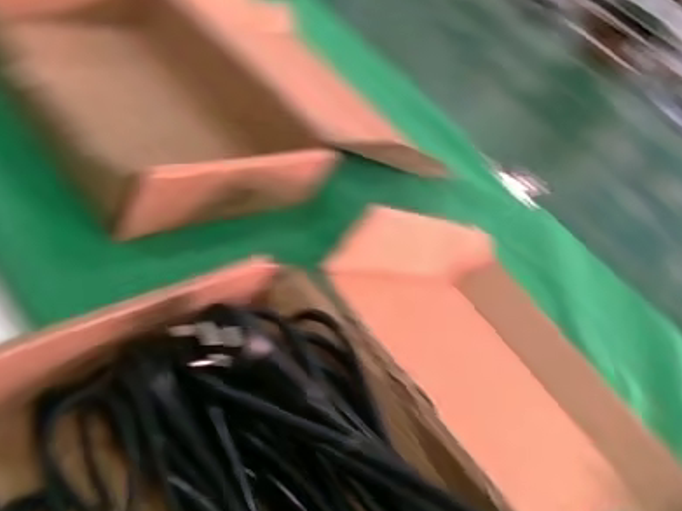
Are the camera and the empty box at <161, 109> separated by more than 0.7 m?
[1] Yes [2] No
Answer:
2
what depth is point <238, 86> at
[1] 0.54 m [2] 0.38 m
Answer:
1
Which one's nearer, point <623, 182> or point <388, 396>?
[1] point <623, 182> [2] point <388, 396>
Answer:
2
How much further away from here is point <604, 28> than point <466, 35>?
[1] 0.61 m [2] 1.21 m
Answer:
1
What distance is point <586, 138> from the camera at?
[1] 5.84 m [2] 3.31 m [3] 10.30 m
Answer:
2
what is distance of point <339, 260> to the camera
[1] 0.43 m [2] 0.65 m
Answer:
1
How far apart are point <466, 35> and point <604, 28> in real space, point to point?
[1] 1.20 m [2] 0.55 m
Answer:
1
